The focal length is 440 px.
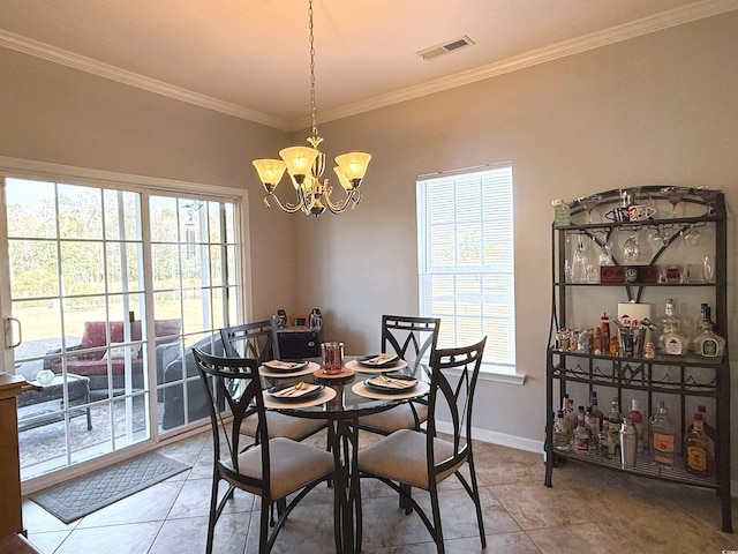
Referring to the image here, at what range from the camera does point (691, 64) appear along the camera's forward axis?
261 cm

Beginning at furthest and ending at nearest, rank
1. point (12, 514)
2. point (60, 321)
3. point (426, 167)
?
point (426, 167)
point (60, 321)
point (12, 514)

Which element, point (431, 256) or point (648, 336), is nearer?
point (648, 336)

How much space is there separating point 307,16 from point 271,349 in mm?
2372

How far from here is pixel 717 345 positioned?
236cm

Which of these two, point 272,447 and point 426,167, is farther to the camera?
point 426,167

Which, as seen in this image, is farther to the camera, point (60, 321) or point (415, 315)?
point (415, 315)

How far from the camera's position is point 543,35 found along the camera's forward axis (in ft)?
9.34

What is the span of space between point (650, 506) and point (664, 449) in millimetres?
330

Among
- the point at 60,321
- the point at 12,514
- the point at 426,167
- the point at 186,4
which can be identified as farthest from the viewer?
the point at 426,167

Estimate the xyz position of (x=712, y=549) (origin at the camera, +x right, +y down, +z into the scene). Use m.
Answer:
(1.65, 1.31, 2.12)

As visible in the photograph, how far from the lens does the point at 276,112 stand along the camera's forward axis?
4.20 m

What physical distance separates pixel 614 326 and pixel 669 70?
1600mm

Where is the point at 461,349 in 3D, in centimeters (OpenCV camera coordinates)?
(43, 33, 203)

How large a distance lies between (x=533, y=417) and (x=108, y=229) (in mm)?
3428

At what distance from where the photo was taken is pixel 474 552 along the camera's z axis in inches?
84.4

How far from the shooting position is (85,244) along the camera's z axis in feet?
10.2

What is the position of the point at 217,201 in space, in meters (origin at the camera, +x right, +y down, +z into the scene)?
(-1.38, -0.69, 3.99)

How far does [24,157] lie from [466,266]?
3.13 metres

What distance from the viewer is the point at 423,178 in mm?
3676

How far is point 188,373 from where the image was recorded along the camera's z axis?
12.4ft

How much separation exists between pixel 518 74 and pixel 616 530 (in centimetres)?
295

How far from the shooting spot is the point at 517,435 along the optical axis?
331 centimetres
